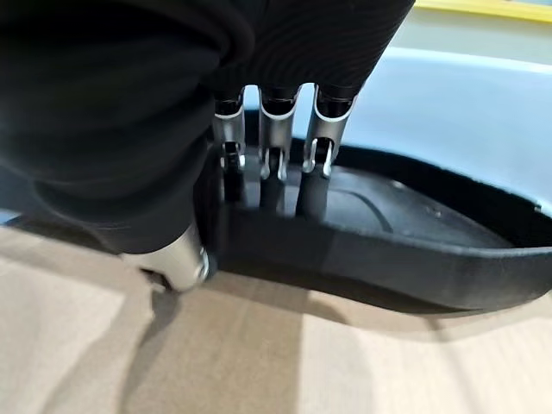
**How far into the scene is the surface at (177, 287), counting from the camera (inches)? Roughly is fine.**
4 in

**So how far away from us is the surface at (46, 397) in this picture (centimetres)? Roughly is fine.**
13 cm

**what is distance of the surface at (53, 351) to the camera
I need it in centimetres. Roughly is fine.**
14 cm

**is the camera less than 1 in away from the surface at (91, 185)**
nope

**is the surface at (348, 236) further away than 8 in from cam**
nope

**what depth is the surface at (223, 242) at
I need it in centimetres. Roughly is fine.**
12 cm

